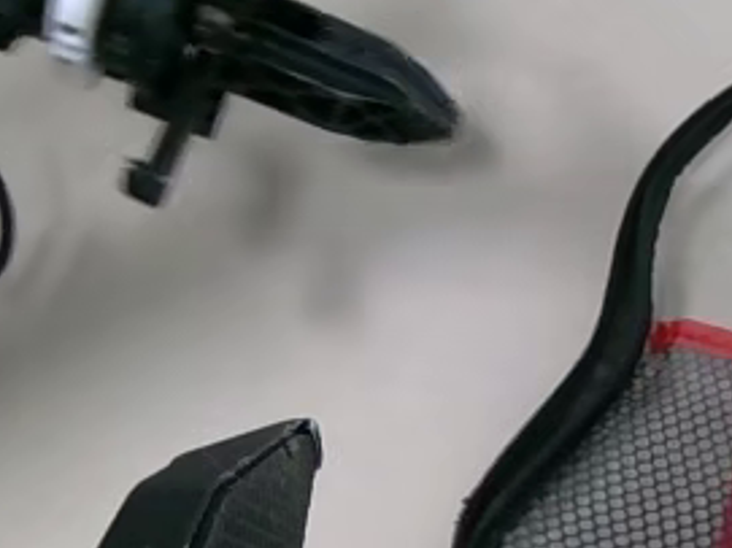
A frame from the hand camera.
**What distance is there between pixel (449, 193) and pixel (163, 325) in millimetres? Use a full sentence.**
Taking depth into account, pixel (449, 193) and pixel (163, 325) are 104 mm apart.

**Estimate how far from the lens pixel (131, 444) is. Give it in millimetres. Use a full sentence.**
Looking through the camera, pixel (131, 444) is about 323 mm away.

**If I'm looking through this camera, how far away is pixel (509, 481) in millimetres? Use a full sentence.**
The depth of pixel (509, 481) is 280 mm.

